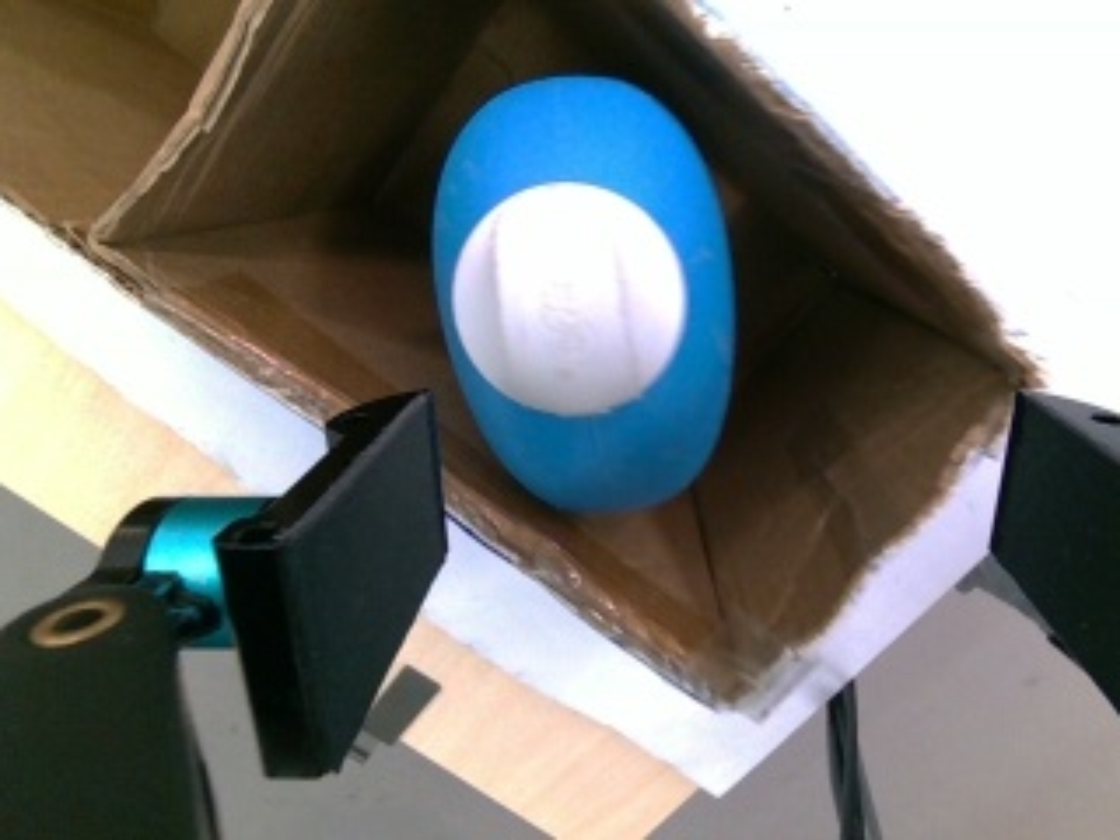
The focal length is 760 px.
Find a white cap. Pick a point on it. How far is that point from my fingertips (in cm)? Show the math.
Where the fingertips would meet: pixel (719, 471), depth ≈ 11.4 cm
White cap: pixel (568, 281), depth ≈ 10.1 cm
Forward = object depth − fingertip depth = 10.1 − 11.4 = -1.3 cm
Right of the fingertips ≈ -2.1 cm
Down from the fingertips ≈ -2.6 cm
Straight-line distance = √(forward² + right² + down²) = √((-1.3)² + (-2.1)² + (-2.6)²) = 3.6 cm
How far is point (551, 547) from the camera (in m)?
0.15
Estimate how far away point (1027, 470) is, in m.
0.10
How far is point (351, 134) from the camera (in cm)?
20.2
